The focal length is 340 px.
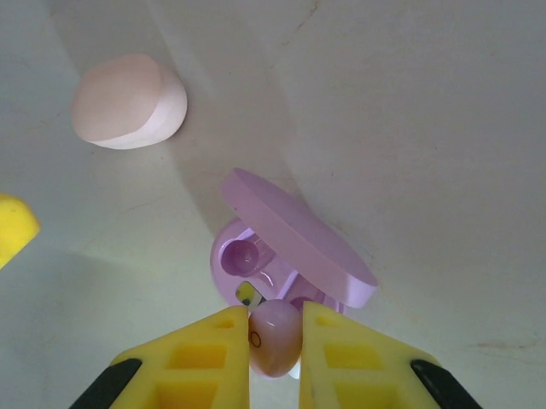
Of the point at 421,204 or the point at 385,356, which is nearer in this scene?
the point at 385,356

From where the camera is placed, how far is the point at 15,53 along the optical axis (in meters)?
0.234

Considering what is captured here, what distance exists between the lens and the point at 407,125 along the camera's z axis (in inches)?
5.07

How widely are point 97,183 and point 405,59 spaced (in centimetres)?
17.0

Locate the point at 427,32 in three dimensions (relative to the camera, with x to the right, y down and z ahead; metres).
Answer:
(0.061, -0.067, 0.129)

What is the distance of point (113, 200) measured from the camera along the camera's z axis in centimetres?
18.5

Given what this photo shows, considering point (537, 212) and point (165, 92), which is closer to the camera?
point (537, 212)

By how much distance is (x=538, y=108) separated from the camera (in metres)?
0.113

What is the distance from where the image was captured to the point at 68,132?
0.205 m

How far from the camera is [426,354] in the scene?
6.6cm

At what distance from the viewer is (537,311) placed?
108mm

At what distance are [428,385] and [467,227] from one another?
7.9 cm

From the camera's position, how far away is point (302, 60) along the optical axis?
5.84 inches

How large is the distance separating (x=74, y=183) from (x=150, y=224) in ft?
0.213

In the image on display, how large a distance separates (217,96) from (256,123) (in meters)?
0.027

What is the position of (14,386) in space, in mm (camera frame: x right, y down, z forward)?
(-159, 112, 205)

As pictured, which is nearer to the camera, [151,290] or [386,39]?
[386,39]

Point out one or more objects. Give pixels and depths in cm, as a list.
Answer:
- open purple case (294, 234): 9.9 cm
- earbud (275, 334): 8.1 cm
